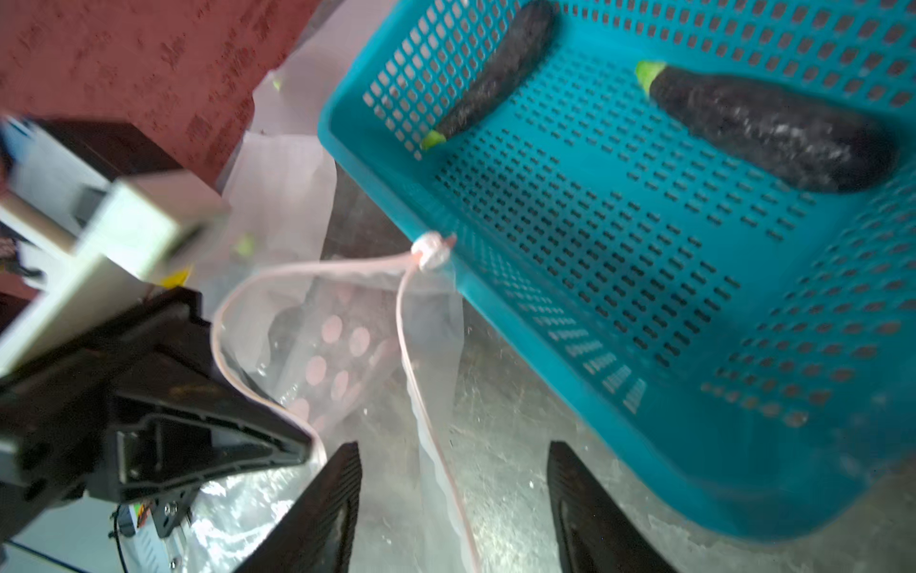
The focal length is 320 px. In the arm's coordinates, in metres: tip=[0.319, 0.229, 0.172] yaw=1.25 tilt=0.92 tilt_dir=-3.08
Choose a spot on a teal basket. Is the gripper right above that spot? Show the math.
Teal basket: pixel (704, 299)
Going straight down, the gripper lands at: (550, 436)
Gap right in the picture ~ 0.106 m
Gap up in the picture ~ 0.078 m
Picture right, in the arm's axes = (cos(yaw), sin(yaw)) = (cos(1.25), sin(1.25)) = (0.315, 0.949)
Picture up, in the arm's axes = (-sin(yaw), cos(yaw)) = (-0.949, 0.315)
Move = gap right * picture right + gap up * picture up = 0.106 * (0.315, 0.949) + 0.078 * (-0.949, 0.315) = (-0.041, 0.125) m
Goal = tip + move = (0.319, 0.229) + (-0.041, 0.125) = (0.278, 0.354) m
Distance to move = sqrt((-0.041)**2 + 0.125**2) = 0.132 m
Lined up (within 0.02 m)? 0.132 >= 0.02, so no
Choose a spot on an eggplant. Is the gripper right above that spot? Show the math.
Eggplant: pixel (812, 142)
Going straight down, the gripper lands at: (550, 436)
Gap right in the picture ~ 0.162 m
Gap up in the picture ~ 0.143 m
Picture right, in the arm's axes = (cos(yaw), sin(yaw)) = (cos(1.25), sin(1.25)) = (0.315, 0.949)
Picture up, in the arm's axes = (-sin(yaw), cos(yaw)) = (-0.949, 0.315)
Move = gap right * picture right + gap up * picture up = 0.162 * (0.315, 0.949) + 0.143 * (-0.949, 0.315) = (-0.085, 0.199) m
Goal = tip + move = (0.319, 0.229) + (-0.085, 0.199) = (0.234, 0.428) m
Distance to move = sqrt((-0.085)**2 + 0.199**2) = 0.216 m
Lined up (within 0.02 m)? 0.216 >= 0.02, so no
